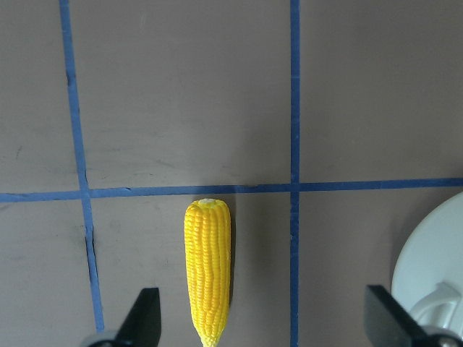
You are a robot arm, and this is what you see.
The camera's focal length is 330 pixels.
Distance from the claw tips to the corn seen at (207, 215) is estimated at 18.5 cm.
